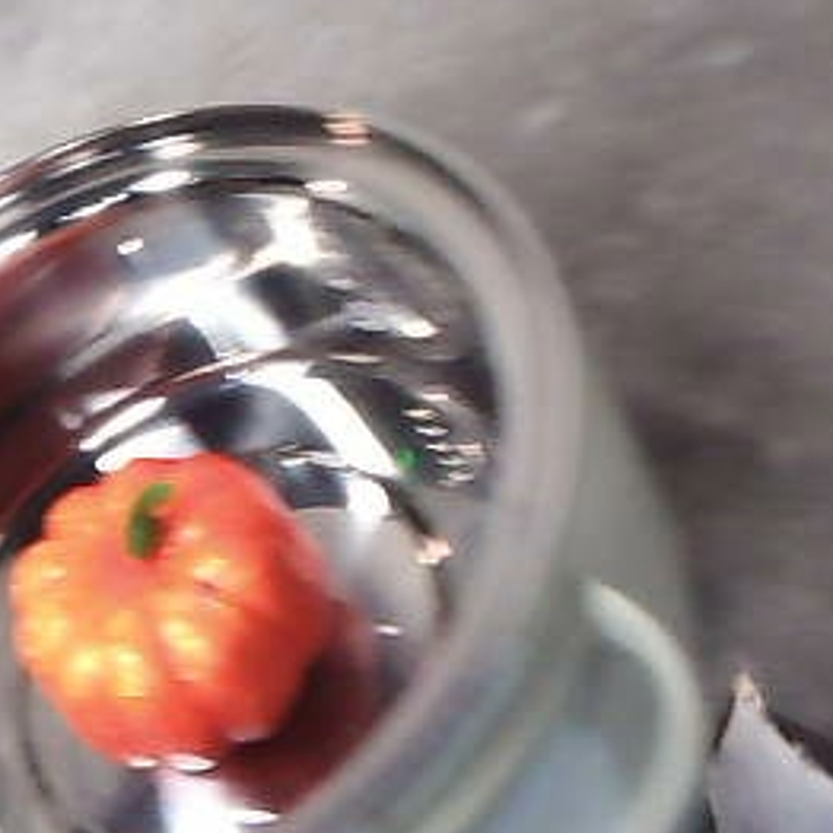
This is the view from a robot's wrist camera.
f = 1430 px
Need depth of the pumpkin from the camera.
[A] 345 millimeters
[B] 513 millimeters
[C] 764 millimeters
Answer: A
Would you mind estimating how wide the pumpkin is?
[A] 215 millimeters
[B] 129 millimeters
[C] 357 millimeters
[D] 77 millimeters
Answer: D
